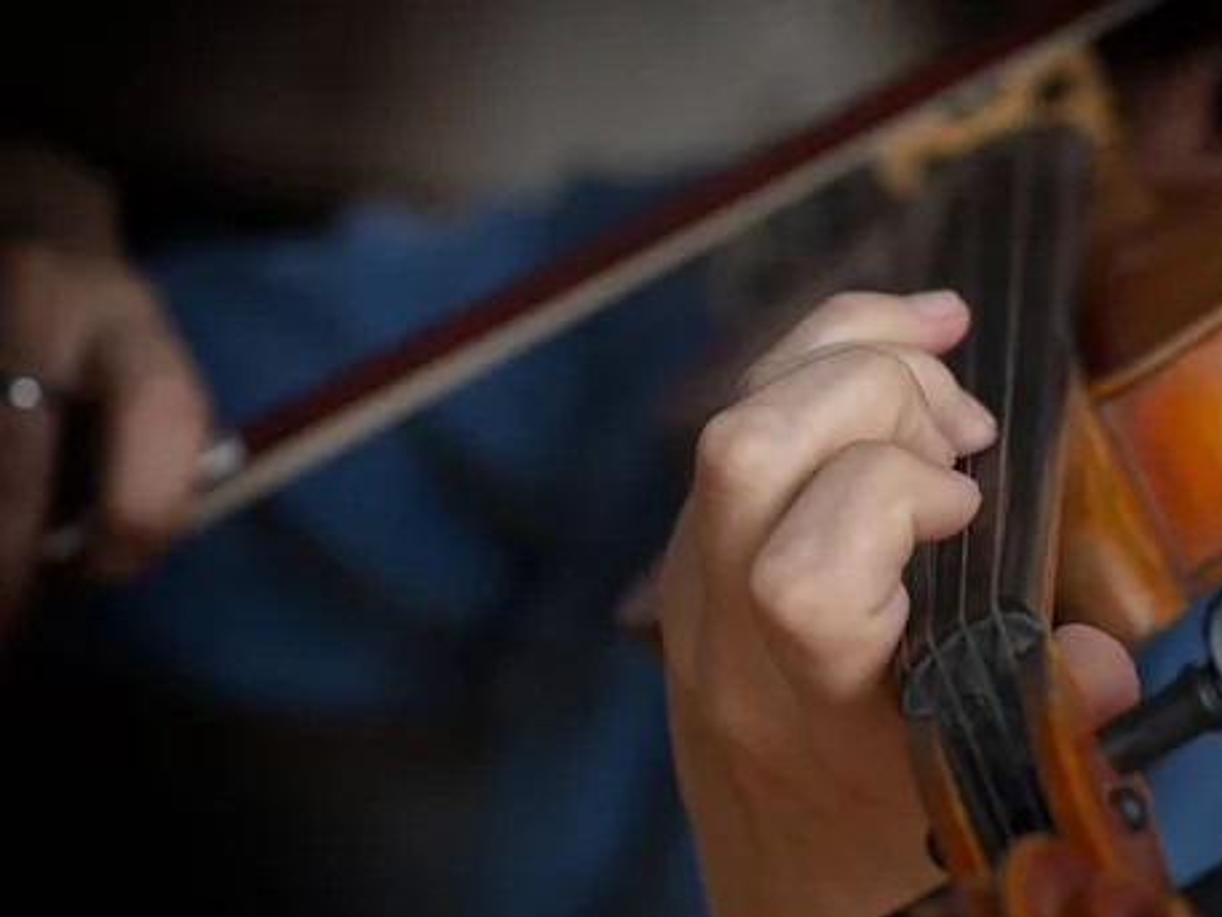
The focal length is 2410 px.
Question: What's the z-distance of the violin neck located at (1014, 477) from the camera?
Answer: roughly 42.1 centimeters

Question: Is the camera more than 20 centimeters away from the point at (589, 800)?
Answer: yes

Question: Is the point at (1094, 36) or is the point at (881, 824) the farther one from the camera?
Answer: the point at (1094, 36)

Question: Are the camera and the point at (140, 819) separated by more than 39 centimeters?
Answer: yes

Question: How long would a straight line from the point at (589, 800) to the violin neck located at (1014, 477) be?
Answer: roughly 19.7 centimeters

Question: How far is the point at (140, 819) from the point at (1094, 36)?
Answer: roughly 38.0 centimeters

